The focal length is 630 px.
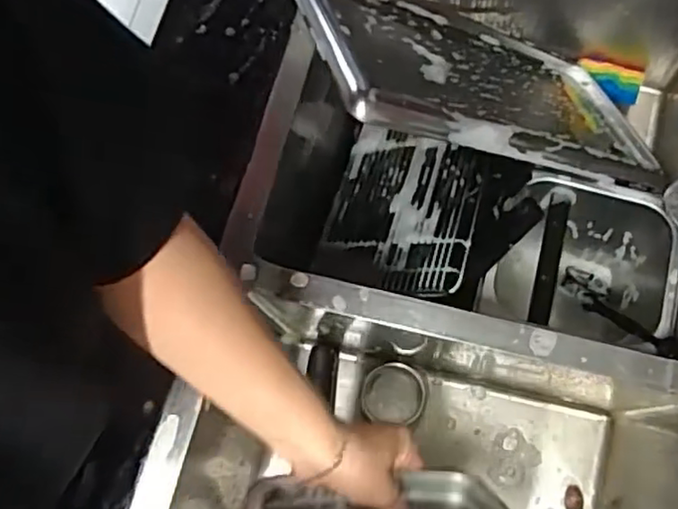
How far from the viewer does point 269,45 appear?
545mm

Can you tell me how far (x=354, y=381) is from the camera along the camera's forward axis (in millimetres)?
681

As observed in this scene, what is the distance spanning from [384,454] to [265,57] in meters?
0.329

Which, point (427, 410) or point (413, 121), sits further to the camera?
point (427, 410)

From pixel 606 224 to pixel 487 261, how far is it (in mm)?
166

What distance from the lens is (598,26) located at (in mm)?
703

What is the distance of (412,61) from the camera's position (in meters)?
0.529

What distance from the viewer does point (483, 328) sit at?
47.0 centimetres

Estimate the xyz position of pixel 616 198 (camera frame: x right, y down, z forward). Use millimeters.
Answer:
(260, -52, 560)

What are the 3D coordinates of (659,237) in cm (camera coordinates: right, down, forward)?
(31.7, -1.7, 58.3)

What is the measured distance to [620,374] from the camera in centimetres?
45.2

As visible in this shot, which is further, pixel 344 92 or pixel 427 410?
pixel 427 410

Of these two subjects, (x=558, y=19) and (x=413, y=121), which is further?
(x=558, y=19)

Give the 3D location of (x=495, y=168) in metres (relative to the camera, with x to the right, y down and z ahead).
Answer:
(0.152, -0.082, 0.593)

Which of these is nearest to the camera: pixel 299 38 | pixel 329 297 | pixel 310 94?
pixel 329 297

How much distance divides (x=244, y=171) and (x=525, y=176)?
0.829 feet

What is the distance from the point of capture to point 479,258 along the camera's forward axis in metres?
0.543

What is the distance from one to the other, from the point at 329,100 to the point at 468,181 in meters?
0.213

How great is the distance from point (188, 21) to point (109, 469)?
0.356m

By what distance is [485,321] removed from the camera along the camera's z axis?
472 mm

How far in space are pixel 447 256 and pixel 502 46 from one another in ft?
0.836

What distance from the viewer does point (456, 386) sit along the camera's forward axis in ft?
2.187

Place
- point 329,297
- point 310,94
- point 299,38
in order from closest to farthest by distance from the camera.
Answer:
point 329,297 < point 299,38 < point 310,94
